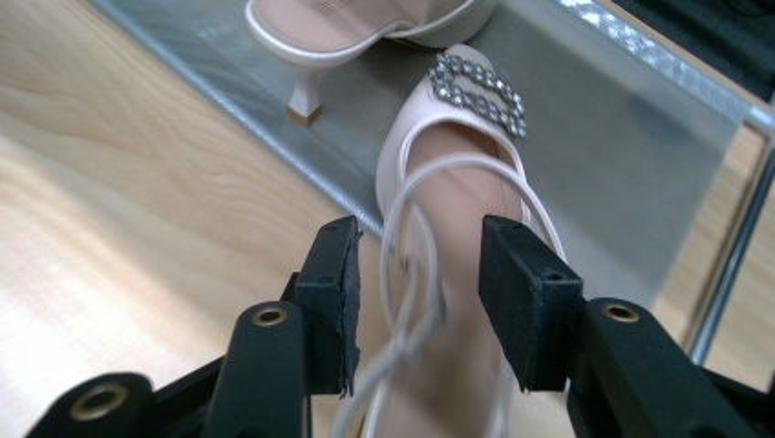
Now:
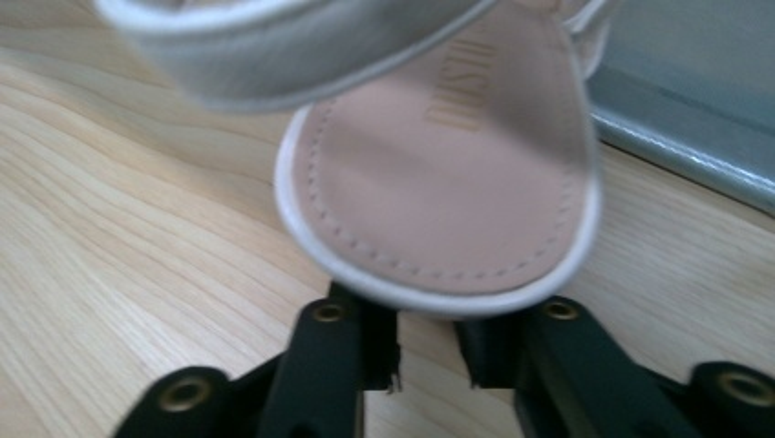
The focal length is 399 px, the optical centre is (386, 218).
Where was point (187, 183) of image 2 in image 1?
[197, 329]
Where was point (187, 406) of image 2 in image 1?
on the gripper
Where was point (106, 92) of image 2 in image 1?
[127, 220]
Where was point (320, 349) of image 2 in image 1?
on the gripper
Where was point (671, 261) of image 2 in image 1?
out of view
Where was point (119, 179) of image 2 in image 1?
[133, 313]
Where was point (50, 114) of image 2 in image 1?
[66, 229]
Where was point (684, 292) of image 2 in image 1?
out of view
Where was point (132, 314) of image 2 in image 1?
out of view
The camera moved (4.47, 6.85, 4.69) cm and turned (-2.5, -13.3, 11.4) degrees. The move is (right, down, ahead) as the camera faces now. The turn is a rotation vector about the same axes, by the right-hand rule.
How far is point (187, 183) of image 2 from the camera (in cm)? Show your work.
In image 1: (197, 329)
Lens distortion: small
Without the rotation = (197, 329) rotated by (2.5, 13.3, -11.4) degrees = (323, 327)
Disparity in y = 327 - 183 = 144 px
Pixels from centre = 327 - 218 = 109 px
Depth = (focal length * move down - pixels from centre * move ahead) / disparity = (399 * 6.85 - 109 * 4.69) / 144 = (2733.15 - 511.21) / 144 = 2221.94 / 144 = 15.4 cm
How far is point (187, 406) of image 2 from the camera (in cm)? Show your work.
In image 1: it moves with the camera, so can't triangulate
Depth ~ 5.4 cm
